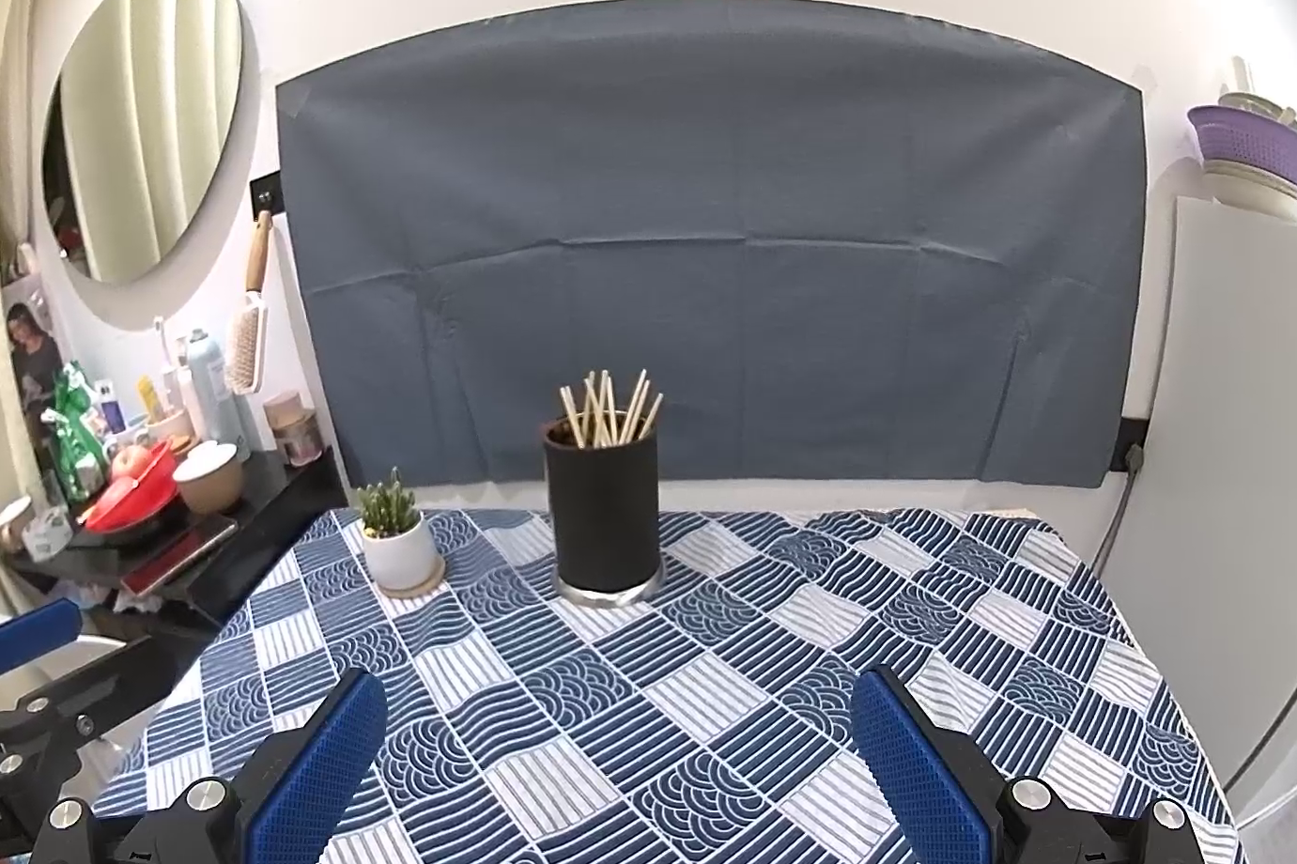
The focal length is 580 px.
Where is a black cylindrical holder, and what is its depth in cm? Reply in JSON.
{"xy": [604, 494], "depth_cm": 50.7}
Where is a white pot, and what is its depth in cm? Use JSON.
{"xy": [401, 562], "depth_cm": 56.5}
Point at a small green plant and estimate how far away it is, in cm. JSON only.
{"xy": [385, 507], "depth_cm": 56.2}
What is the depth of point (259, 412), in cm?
78.3
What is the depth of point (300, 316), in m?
0.699
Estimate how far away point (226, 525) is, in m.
0.597
